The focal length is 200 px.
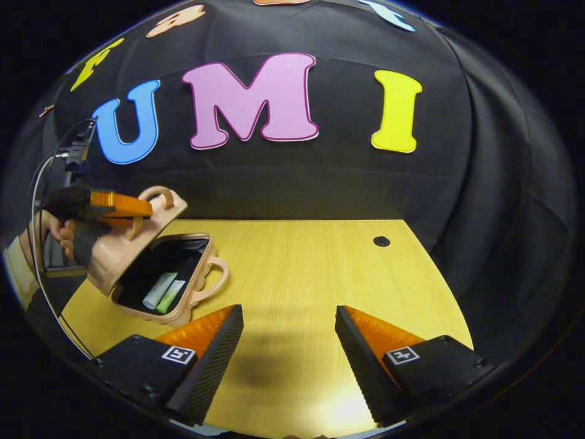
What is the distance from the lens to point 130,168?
1.614 feet

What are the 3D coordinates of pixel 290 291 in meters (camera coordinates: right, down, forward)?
(-0.002, 0.187, 0.426)

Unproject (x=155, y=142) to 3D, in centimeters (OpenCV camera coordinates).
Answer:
(-41.4, -27.2, 44.7)

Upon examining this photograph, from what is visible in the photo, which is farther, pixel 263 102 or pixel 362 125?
pixel 362 125

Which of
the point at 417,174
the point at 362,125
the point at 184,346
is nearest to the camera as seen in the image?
the point at 184,346

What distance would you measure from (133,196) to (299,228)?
667mm

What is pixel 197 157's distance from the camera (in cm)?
50.3

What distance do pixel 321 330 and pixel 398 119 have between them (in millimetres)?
640

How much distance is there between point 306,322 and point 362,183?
47.3cm

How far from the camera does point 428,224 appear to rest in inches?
26.90

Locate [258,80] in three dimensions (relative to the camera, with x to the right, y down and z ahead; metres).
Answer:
(-0.080, -0.398, 0.372)

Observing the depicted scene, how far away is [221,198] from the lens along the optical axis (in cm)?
62.8

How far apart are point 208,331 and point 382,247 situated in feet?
1.812

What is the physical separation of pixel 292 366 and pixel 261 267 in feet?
0.986

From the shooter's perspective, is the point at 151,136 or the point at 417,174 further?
the point at 417,174

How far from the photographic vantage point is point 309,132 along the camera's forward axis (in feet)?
1.567

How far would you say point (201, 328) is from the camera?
0.096 m

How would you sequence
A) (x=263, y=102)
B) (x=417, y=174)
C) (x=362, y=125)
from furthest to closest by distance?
(x=417, y=174) → (x=362, y=125) → (x=263, y=102)

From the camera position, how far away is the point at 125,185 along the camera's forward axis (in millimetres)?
541

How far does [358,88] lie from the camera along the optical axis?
0.391 m

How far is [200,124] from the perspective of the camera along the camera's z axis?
1.426 ft

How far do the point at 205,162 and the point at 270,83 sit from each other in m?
0.317

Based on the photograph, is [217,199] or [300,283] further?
[217,199]
